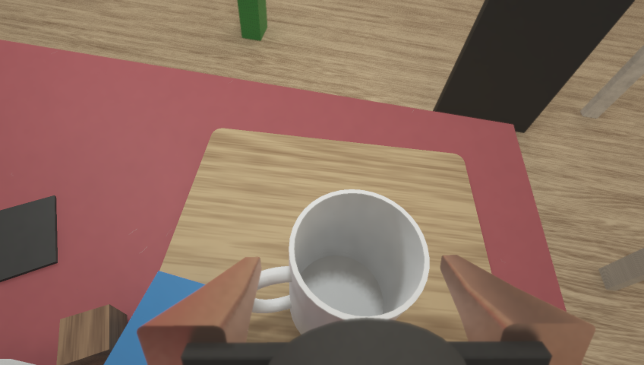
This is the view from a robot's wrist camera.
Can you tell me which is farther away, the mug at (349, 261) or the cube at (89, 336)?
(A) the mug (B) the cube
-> (A) the mug
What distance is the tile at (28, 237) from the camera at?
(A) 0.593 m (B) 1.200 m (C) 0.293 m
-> (C) 0.293 m
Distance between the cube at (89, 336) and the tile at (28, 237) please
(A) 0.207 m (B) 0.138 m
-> (B) 0.138 m
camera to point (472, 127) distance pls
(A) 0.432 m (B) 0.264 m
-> (A) 0.432 m
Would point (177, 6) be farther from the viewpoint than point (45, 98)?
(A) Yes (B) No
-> (A) Yes
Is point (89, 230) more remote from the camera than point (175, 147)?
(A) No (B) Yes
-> (A) No
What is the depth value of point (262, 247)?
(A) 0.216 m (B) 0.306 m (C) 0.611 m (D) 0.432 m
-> (B) 0.306 m
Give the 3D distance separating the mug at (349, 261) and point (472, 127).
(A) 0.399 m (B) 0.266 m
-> (B) 0.266 m
